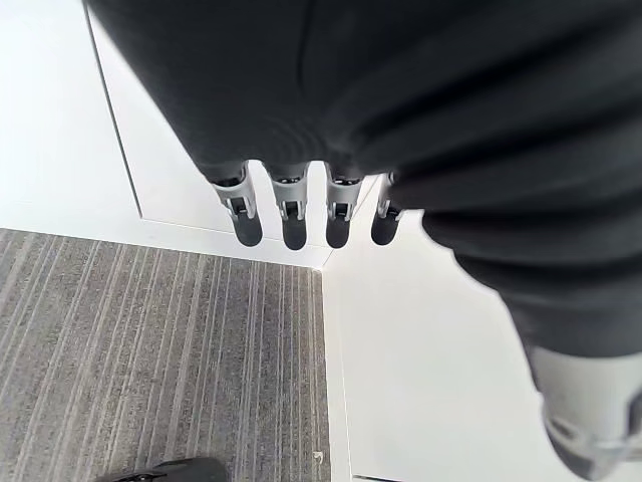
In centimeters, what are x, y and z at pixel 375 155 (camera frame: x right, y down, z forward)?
(1.1, -2.3, 7.3)

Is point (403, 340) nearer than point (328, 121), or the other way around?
point (328, 121)

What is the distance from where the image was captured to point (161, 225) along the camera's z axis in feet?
1.883

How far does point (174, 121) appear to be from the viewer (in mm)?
73

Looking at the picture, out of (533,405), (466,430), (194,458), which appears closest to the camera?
(533,405)

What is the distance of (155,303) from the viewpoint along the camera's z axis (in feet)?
1.796

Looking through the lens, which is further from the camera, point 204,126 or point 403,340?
point 403,340

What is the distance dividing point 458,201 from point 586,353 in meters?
0.047

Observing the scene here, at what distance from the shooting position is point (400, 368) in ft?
1.245

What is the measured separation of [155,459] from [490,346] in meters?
0.483

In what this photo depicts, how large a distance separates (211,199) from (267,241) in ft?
0.451

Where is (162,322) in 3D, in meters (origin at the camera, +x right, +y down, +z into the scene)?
(-0.291, 0.128, 0.535)

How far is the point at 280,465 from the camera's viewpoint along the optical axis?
0.483 meters

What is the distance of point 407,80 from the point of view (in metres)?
0.056

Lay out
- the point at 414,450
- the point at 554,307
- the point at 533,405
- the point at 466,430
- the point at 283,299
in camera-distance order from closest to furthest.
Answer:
the point at 554,307, the point at 533,405, the point at 466,430, the point at 414,450, the point at 283,299

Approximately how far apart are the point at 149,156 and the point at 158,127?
68 mm

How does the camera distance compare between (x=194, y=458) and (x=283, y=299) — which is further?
(x=283, y=299)

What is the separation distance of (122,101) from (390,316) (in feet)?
1.397

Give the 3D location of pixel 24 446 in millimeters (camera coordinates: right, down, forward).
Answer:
(-415, 269, 405)

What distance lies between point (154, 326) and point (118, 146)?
29.6 centimetres

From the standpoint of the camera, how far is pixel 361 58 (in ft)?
0.180

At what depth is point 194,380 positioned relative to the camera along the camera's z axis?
1.660 feet

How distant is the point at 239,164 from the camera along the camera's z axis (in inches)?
3.75
